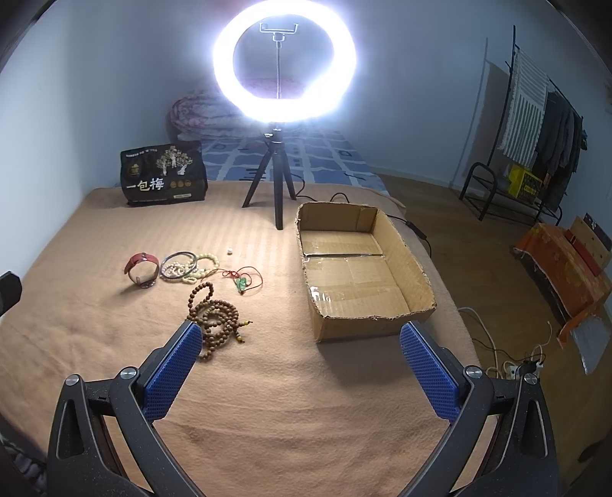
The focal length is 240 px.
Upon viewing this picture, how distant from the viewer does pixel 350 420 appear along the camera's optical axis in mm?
213

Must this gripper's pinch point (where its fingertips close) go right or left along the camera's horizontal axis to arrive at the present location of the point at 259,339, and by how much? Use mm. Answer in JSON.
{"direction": "left", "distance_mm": 55}

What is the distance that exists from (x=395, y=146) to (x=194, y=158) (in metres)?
1.59

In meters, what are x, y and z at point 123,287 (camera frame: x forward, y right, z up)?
(0.313, -0.301, -0.056)

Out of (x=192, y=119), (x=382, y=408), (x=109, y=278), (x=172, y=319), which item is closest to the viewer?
(x=382, y=408)

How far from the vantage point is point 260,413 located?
212mm

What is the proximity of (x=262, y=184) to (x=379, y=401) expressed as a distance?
0.58m

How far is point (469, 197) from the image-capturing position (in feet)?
5.37

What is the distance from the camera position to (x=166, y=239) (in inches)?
16.53

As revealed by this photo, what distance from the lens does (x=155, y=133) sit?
0.87 meters

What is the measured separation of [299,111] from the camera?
1.227ft

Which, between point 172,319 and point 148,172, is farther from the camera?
point 148,172

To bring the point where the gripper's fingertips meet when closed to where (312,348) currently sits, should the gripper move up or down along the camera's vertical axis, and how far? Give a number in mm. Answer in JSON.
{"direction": "down", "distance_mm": 84}

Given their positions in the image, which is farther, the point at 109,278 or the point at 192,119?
the point at 192,119

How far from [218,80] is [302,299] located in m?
0.42

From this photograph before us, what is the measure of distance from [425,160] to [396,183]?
386 mm

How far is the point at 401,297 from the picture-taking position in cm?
34.7

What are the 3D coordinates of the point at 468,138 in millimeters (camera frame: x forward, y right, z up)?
(1448, 1424, 981)

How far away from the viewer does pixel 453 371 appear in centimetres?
6.4

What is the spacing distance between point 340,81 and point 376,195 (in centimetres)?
38.2

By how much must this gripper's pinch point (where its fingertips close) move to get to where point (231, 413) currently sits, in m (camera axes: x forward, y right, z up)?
(0.078, -0.078, -0.139)

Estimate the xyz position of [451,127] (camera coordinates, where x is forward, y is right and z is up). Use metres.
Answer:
(1.411, 1.217, 1.029)

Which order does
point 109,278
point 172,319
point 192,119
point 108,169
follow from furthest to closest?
point 192,119
point 108,169
point 109,278
point 172,319

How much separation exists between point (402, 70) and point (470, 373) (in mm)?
1857

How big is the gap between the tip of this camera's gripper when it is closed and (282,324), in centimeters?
18.9

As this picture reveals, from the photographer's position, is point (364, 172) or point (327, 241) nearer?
point (327, 241)

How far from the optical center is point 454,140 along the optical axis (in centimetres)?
148.2
